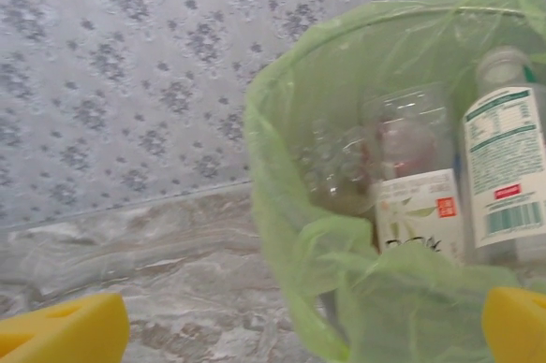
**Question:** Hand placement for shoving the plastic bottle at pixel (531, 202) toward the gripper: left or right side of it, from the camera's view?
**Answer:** right

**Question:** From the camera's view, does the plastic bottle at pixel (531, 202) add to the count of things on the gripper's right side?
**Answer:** yes

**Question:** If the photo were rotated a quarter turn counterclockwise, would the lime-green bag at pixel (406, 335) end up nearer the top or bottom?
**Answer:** top

